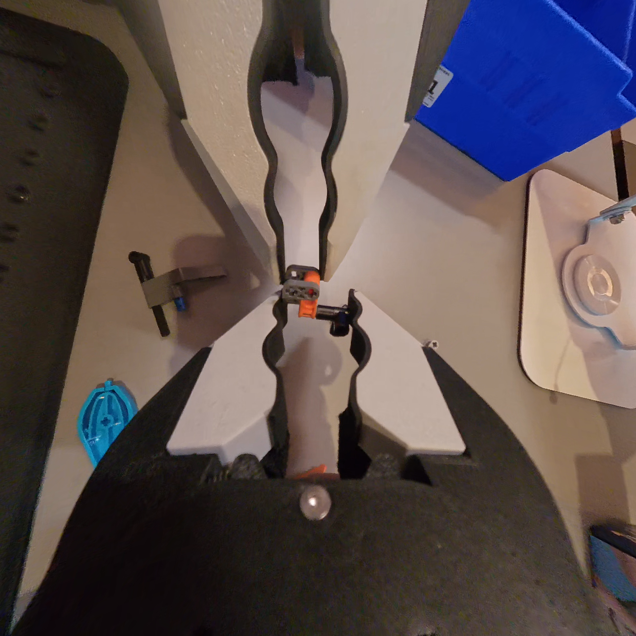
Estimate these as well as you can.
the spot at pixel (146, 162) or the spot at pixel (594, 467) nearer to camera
the spot at pixel (146, 162)
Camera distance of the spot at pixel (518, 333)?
24.7 cm
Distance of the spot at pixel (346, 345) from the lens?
20.1 cm
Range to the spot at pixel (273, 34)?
8.8 cm
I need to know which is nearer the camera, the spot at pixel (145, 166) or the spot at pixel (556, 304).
the spot at pixel (145, 166)
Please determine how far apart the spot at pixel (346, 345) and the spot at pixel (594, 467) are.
26.7 cm
